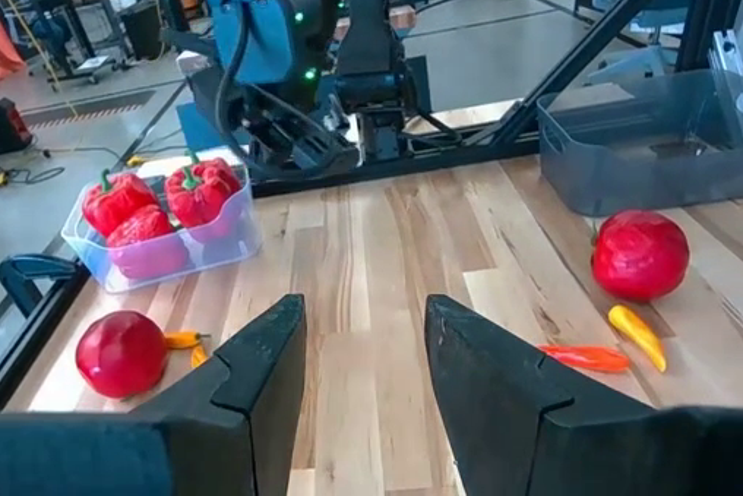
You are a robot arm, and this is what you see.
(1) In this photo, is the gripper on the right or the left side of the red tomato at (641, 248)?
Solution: left
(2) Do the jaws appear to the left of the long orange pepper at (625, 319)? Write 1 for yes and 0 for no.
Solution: 1
